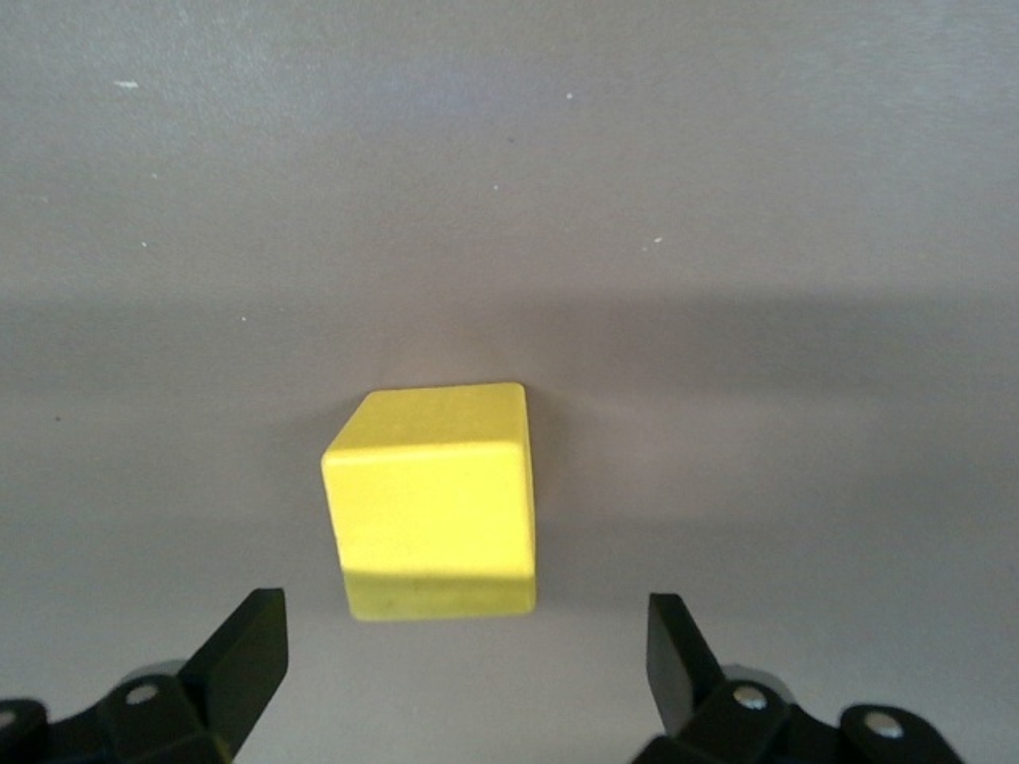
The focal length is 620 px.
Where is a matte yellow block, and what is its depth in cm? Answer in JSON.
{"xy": [425, 470], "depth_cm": 14.6}
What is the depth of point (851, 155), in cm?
17.1
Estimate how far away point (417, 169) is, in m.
0.175
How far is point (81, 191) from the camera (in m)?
0.179
